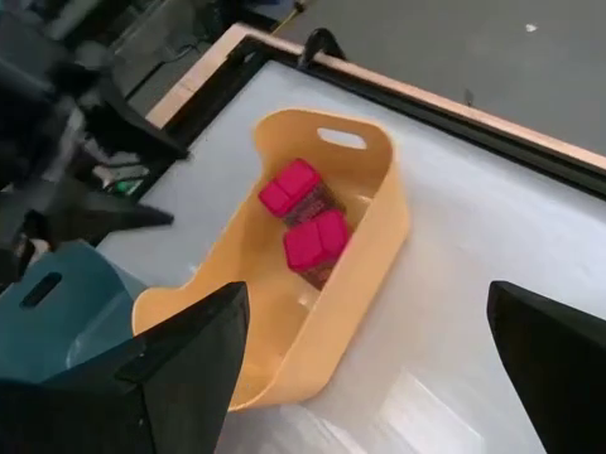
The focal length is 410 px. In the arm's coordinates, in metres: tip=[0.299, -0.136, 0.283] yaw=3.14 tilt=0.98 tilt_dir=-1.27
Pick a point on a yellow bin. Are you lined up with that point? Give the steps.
Yellow bin: at (278, 378)
Spot straight below the gripper: (491, 421)
Error right in the image ≈ -0.135 m
Error up in the image ≈ 0.023 m
Image right, in the arm's axes = (cos(yaw), sin(yaw)) = (cos(3.14), sin(3.14)) = (-1.000, 0.002)
Image up, in the arm's axes = (-sin(yaw), cos(yaw)) = (-0.002, -1.000)
Move = error right × image right + error up × image up = -0.135 × (-1.000, 0.002) + 0.023 × (-0.002, -1.000) = (0.135, -0.023) m
New position = tip + move = (0.299, -0.136) + (0.135, -0.023) = (0.434, -0.159) m
Length of the move = √(0.135² + (-0.023)²) = 0.137 m
Lined up (within 0.02 m)? 0.137 ≥ 0.02, so no
